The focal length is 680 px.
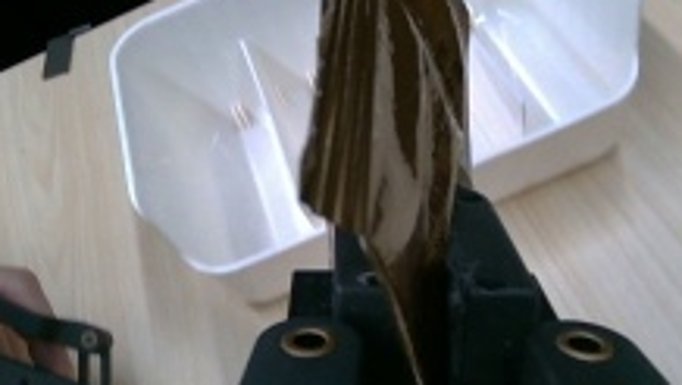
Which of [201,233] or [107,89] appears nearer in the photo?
[201,233]

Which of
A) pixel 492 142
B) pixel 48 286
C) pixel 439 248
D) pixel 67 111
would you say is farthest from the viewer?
pixel 67 111

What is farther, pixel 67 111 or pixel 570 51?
pixel 67 111

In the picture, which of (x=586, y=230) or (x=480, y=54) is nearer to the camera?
(x=586, y=230)

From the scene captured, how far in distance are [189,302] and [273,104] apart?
119 mm

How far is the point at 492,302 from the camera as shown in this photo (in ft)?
0.251

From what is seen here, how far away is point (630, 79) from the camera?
30.1 cm

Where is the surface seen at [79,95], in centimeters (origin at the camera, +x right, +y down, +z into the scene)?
(-19.0, -7.0, 49.0)

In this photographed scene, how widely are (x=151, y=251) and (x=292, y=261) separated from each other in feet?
0.381

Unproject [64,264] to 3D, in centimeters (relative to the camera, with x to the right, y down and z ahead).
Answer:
(-16.4, 4.2, 40.1)

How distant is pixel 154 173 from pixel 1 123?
239 millimetres

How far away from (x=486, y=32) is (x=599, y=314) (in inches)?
7.38

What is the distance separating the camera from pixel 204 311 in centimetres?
35.6

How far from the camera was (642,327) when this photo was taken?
0.291 meters

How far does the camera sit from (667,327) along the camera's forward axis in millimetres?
289

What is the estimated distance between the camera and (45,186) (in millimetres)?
444

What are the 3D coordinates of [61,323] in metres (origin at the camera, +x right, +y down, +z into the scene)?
(-0.100, 0.047, 0.241)

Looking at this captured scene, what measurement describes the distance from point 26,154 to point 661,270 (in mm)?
399

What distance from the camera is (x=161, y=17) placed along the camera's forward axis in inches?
13.97

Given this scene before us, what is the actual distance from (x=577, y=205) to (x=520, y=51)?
0.108 metres

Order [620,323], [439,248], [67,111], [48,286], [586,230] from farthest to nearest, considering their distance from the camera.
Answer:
[67,111]
[48,286]
[586,230]
[620,323]
[439,248]

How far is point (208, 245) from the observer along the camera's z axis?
1.118 feet

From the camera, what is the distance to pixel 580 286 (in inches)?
12.16
